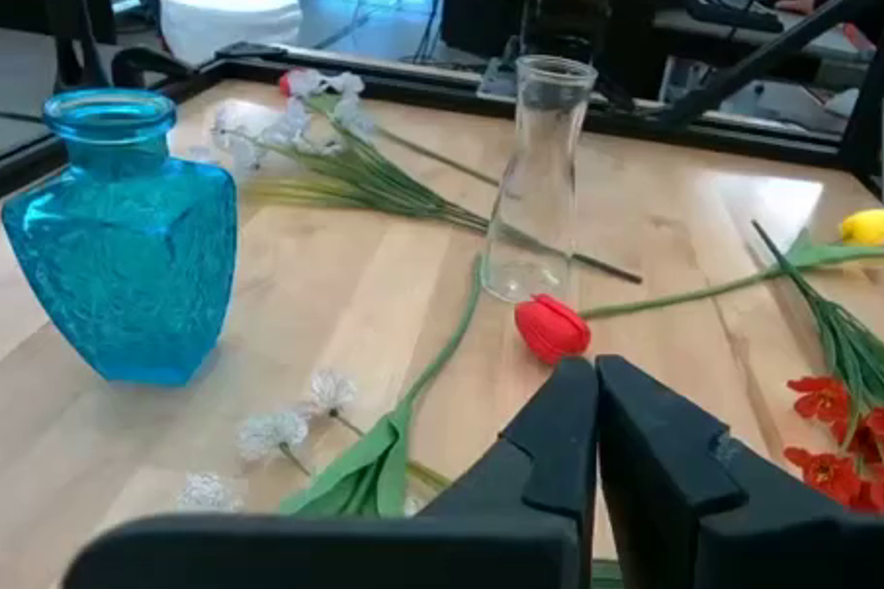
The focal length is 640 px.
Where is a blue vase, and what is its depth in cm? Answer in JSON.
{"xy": [120, 229], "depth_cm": 25.5}
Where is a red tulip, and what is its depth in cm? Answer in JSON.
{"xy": [554, 329], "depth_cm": 34.3}
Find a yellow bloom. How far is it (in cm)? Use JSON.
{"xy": [867, 229], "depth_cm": 53.8}
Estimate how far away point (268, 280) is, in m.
0.387
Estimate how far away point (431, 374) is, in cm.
33.6
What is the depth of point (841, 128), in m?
0.856
